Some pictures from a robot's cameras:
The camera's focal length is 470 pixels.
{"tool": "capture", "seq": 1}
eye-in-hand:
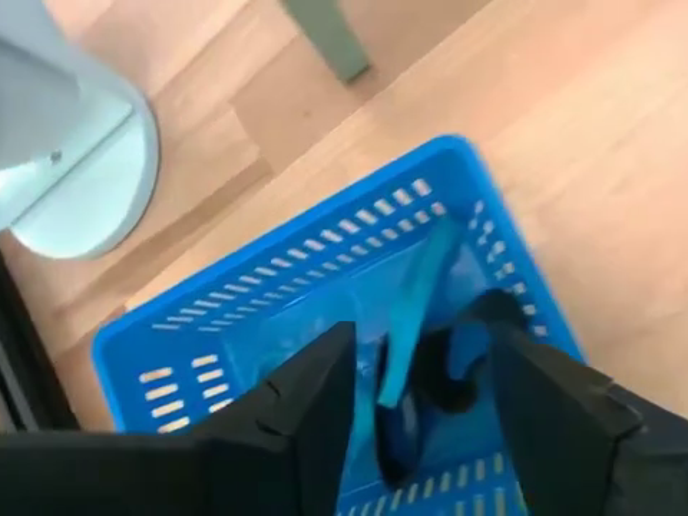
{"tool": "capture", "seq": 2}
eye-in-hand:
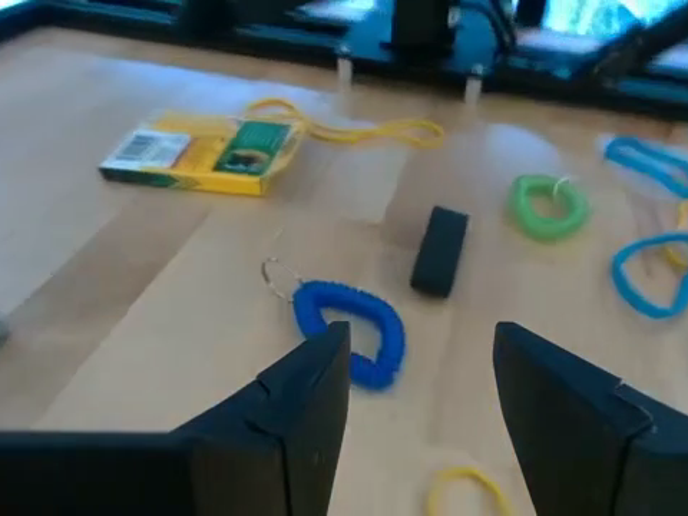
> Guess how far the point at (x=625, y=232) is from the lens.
The point at (x=625, y=232) lies at roughly 25.1 cm from the camera.
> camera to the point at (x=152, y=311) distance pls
The point at (x=152, y=311) lies at roughly 21.4 cm from the camera.
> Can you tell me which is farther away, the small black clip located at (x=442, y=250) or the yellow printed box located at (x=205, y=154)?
Ranking the small black clip located at (x=442, y=250) and the yellow printed box located at (x=205, y=154) by depth, the farther comes out as the yellow printed box.
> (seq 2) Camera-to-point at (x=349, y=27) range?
From the look of it, the point at (x=349, y=27) is 42.7 cm from the camera.
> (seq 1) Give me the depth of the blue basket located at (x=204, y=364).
In camera coordinates, the blue basket located at (x=204, y=364) has a depth of 20.8 cm.
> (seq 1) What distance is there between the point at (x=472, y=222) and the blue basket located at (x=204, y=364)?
The distance of the point at (x=472, y=222) from the blue basket located at (x=204, y=364) is about 13.0 cm.
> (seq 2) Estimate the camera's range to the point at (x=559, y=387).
From the look of it, the point at (x=559, y=387) is 7.2 cm from the camera.
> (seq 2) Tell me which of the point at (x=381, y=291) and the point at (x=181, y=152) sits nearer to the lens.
Weighing the point at (x=381, y=291) against the point at (x=181, y=152) for camera distance, the nearer is the point at (x=381, y=291).
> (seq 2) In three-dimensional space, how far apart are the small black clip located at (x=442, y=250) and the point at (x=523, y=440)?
The point at (x=523, y=440) lies at a distance from the small black clip located at (x=442, y=250) of about 14.6 cm.
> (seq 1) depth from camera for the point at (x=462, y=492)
The image puts the point at (x=462, y=492) at a depth of 16.0 cm.
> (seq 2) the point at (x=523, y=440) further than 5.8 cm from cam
Yep.
